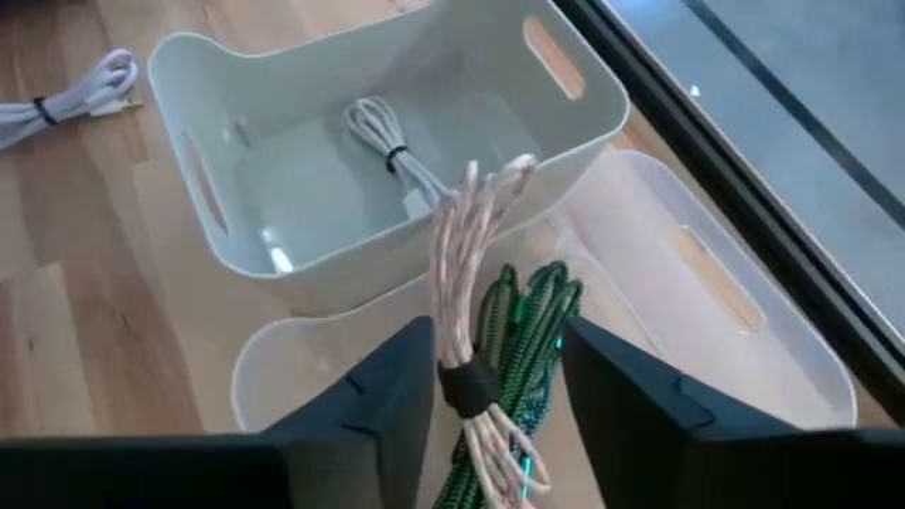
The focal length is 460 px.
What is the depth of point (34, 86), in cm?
29.1
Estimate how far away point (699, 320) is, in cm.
25.9
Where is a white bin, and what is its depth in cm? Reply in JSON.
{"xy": [498, 96], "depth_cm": 31.0}
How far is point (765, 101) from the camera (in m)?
1.524
